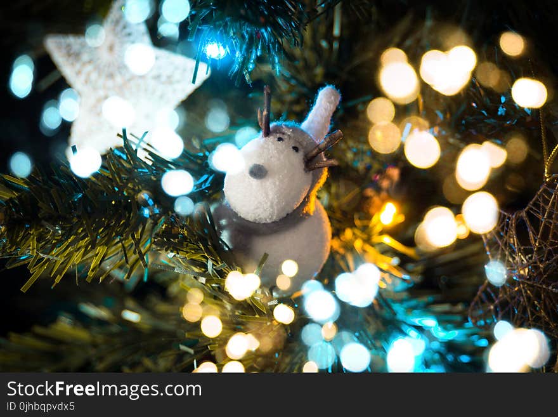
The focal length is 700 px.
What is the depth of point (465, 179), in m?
0.370
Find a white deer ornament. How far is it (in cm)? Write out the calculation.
Location: (282, 195)
Endpoints: (263, 282), (322, 88)
Apparent size = √((322 − 263)² + (282 − 88)²) = 203 px
Real size ≈ 9.0 cm
Depth = focal length × real size / apparent size = 700 × 9.0 / 203 = 31.0 cm
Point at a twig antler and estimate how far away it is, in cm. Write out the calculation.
Location: (266, 112)
Endpoints: (263, 136), (267, 86)
Apparent size = √((267 − 263)² + (136 − 86)²) = 50 px
Real size ≈ 2.2 cm
Depth = focal length × real size / apparent size = 700 × 2.2 / 50 = 30.8 cm
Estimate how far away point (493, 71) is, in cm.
33.6
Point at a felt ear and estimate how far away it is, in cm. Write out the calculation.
Location: (321, 113)
Endpoints: (312, 138), (333, 87)
Apparent size = √((333 − 312)² + (138 − 87)²) = 55 px
Real size ≈ 2.5 cm
Depth = focal length × real size / apparent size = 700 × 2.5 / 55 = 31.8 cm
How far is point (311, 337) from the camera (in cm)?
32.8
